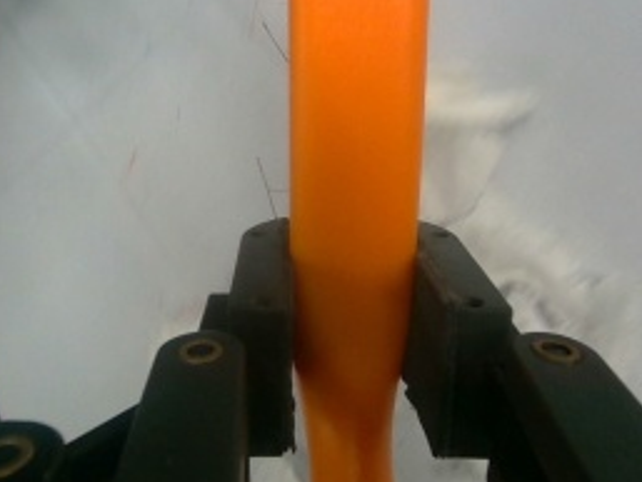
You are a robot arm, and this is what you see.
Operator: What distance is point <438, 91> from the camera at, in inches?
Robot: 8.4 in, roughly.
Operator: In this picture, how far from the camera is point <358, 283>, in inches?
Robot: I'd estimate 3.5 in.
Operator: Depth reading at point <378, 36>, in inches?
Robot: 3.2 in.
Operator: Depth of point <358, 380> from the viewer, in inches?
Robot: I'd say 3.7 in.
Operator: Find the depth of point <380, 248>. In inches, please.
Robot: I'd say 3.5 in.
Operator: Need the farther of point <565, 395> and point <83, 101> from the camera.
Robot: That's point <83, 101>.
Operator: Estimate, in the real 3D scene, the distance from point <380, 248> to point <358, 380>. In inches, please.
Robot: I get 0.9 in.
